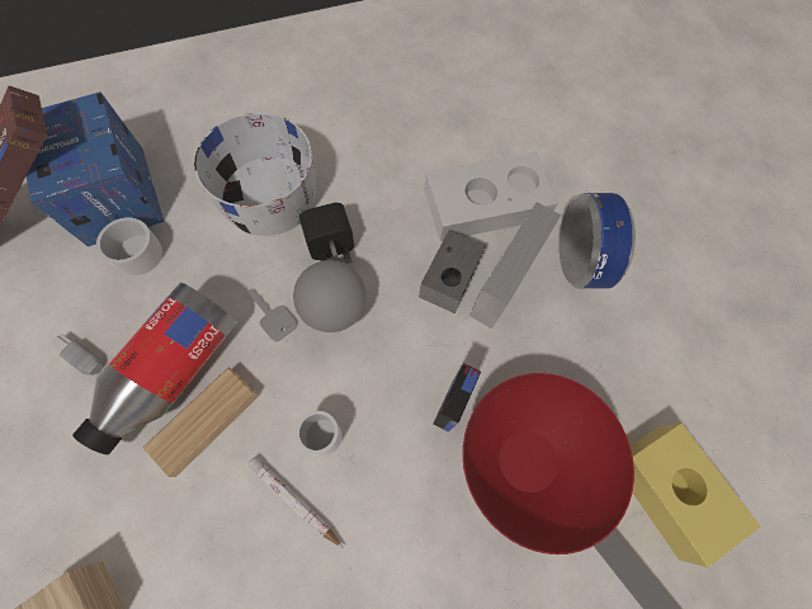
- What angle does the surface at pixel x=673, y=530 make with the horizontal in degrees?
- About 90 degrees.
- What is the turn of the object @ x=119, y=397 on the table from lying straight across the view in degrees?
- About 59 degrees.
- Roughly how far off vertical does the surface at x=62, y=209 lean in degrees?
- About 0 degrees.
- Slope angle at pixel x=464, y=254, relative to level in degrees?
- About 0 degrees.
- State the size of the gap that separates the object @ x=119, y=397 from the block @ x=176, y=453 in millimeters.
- About 7 mm.
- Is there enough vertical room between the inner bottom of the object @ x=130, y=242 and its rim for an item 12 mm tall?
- Yep.
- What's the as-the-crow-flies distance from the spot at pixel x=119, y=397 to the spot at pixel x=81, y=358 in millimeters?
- About 87 mm.
